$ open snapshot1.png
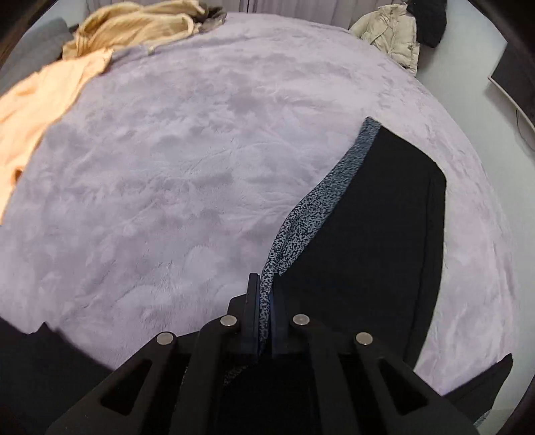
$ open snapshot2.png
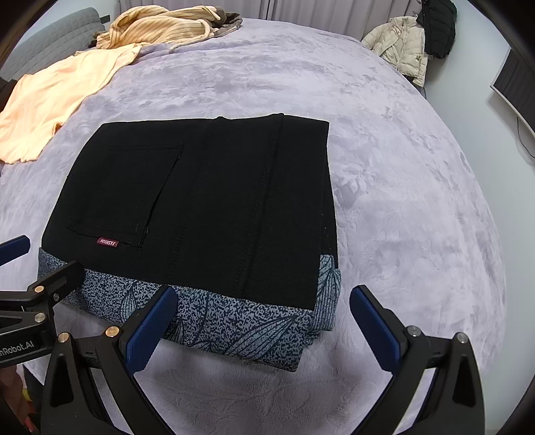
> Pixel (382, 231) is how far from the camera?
about 187 mm
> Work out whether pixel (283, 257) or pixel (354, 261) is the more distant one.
pixel (354, 261)
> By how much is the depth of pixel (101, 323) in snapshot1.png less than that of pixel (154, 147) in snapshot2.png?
64 mm
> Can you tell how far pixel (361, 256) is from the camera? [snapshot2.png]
about 174 mm
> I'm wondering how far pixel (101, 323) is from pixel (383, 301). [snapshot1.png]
about 194 mm
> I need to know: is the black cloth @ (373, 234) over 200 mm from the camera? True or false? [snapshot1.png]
false
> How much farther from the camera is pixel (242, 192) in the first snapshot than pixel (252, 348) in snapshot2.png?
47 mm
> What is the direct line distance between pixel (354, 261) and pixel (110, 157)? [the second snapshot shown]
about 254 mm
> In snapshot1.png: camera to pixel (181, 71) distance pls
about 221 mm
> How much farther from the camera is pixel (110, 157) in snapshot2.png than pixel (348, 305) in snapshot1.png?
39 mm
